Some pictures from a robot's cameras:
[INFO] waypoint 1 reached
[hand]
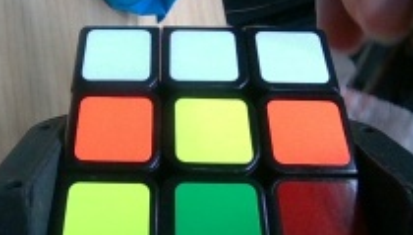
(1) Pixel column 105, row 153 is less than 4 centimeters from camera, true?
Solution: no
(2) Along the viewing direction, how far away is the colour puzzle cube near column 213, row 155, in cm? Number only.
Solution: 8.6
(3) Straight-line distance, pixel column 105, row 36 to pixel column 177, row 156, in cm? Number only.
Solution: 3.6
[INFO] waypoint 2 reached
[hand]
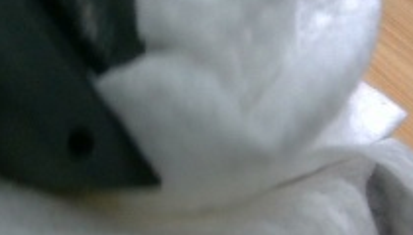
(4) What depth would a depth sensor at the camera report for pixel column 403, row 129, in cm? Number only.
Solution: 28.4
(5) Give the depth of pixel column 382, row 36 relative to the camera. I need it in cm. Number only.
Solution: 34.5
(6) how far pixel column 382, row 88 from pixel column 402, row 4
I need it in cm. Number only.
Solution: 12.2
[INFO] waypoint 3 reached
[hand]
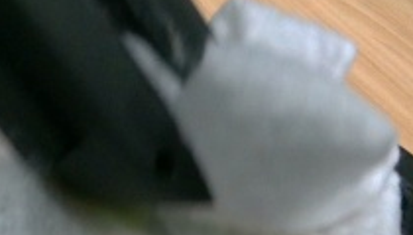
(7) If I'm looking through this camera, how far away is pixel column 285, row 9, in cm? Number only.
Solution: 33.6
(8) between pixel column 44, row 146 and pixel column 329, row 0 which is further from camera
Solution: pixel column 329, row 0
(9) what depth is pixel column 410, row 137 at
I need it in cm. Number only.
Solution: 28.4
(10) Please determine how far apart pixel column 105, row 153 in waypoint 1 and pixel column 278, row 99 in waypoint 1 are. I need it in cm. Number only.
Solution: 3.8
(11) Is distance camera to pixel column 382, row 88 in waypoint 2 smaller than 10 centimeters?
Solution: no
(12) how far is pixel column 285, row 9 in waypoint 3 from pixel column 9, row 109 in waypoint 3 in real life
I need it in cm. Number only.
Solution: 31.1
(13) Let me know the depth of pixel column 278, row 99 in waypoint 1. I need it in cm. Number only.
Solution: 9.3
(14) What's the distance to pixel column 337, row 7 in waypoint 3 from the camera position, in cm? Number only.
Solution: 35.9
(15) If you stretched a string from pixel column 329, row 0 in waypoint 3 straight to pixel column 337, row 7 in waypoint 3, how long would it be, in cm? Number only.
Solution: 0.8
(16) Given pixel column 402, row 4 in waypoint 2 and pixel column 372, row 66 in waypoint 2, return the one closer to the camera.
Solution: pixel column 372, row 66 in waypoint 2
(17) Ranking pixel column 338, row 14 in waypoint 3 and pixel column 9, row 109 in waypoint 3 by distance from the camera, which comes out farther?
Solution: pixel column 338, row 14 in waypoint 3
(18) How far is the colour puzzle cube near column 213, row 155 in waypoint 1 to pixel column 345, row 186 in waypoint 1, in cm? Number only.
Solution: 2.6
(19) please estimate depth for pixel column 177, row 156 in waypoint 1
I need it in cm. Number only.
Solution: 8.5
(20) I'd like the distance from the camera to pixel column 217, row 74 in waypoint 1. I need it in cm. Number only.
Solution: 9.6
